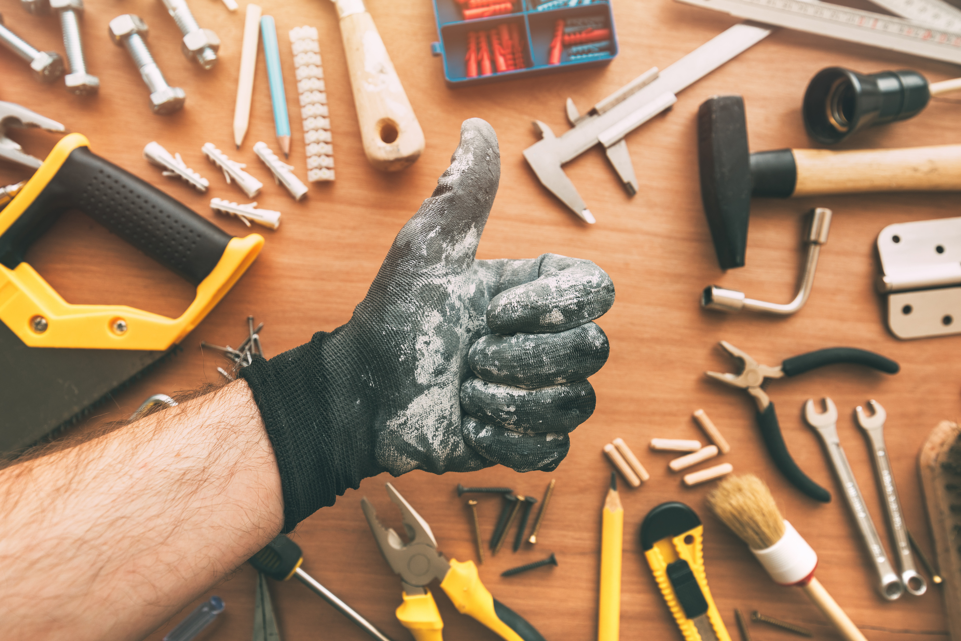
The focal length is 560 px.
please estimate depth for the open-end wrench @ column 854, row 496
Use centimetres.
38.6 centimetres.
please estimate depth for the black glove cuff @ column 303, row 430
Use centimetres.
27.7 centimetres.
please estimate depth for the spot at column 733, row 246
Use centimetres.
37.0 centimetres.
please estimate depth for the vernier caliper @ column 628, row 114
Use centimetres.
38.3 centimetres.
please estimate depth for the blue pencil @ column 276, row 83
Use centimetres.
36.4 centimetres.
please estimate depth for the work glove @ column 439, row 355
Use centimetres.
28.9 centimetres.
